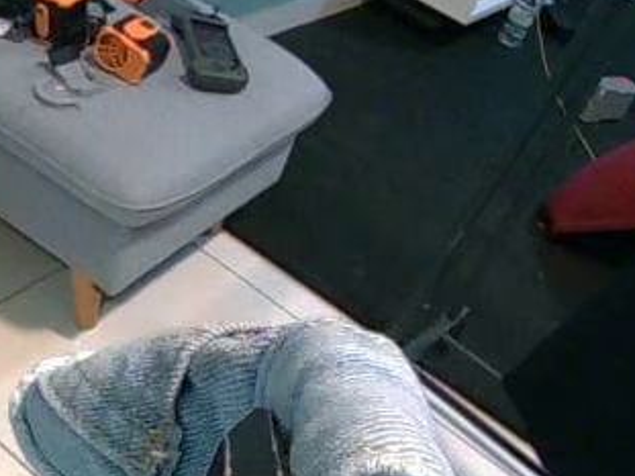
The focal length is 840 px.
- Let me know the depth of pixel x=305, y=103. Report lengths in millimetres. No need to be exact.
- 1234 millimeters
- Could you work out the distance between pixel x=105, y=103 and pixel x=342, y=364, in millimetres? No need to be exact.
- 986 millimeters
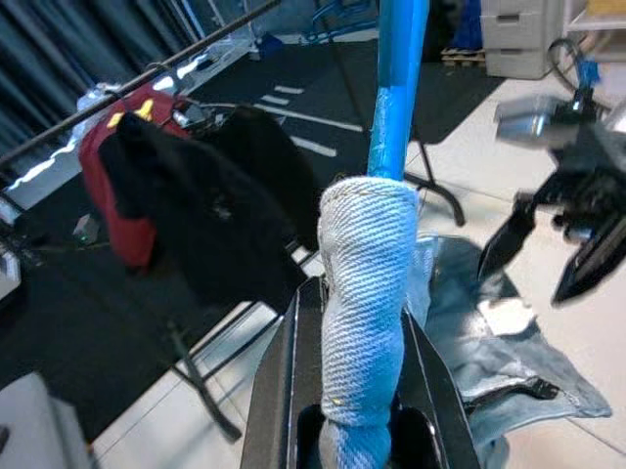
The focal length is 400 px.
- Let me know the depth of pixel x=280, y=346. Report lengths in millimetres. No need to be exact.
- 79 millimeters
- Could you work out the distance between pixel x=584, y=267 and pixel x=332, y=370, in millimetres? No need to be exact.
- 270 millimeters
